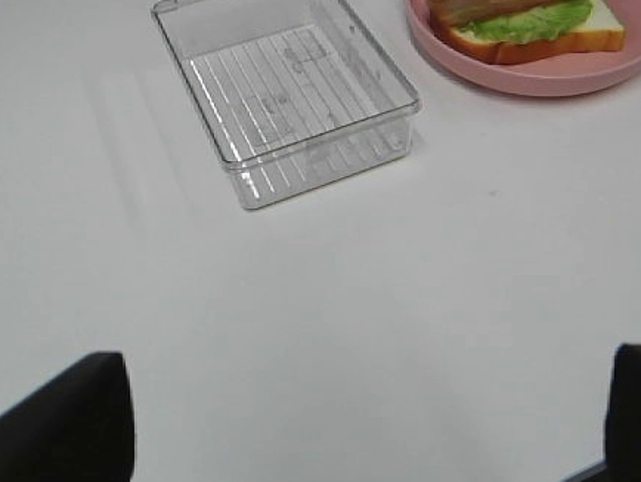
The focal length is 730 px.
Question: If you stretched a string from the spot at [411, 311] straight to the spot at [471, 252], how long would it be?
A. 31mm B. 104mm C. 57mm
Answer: C

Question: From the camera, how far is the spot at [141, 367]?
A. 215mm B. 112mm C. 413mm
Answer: C

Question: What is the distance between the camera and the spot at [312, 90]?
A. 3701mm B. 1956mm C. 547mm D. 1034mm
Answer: C

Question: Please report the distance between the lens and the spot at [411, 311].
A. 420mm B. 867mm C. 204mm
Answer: A

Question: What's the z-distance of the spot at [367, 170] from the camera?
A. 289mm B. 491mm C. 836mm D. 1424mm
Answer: B

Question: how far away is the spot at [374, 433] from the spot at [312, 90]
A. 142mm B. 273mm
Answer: B

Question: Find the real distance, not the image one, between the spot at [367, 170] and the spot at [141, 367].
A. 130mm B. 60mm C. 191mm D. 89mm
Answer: C

